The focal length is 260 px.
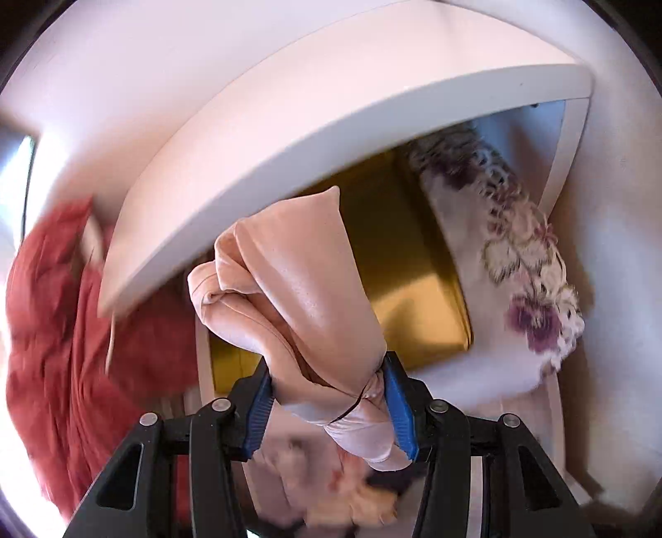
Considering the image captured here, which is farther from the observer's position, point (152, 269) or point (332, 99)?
point (152, 269)

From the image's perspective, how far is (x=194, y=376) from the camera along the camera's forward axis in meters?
0.38

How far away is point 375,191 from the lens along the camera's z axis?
0.933 ft

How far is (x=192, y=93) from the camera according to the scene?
21.7 centimetres

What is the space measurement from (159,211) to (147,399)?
28.9 centimetres

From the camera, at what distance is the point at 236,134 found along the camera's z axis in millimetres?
156

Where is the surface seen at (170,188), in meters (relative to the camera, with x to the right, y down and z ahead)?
(-0.152, -0.094, 0.193)

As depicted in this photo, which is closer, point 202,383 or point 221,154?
point 221,154

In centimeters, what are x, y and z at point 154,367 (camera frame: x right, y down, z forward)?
(-28.4, 12.9, 32.3)

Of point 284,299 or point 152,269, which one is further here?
point 152,269

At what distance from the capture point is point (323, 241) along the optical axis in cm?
10.2

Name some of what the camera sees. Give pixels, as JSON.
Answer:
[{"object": "floral pillow", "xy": [517, 257]}]

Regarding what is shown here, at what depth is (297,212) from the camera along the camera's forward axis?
0.10 metres

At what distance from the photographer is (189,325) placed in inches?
15.64

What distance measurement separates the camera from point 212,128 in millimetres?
189

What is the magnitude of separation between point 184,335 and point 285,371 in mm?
374

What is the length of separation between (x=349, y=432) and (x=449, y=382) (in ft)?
0.44

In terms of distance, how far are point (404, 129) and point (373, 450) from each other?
176 millimetres
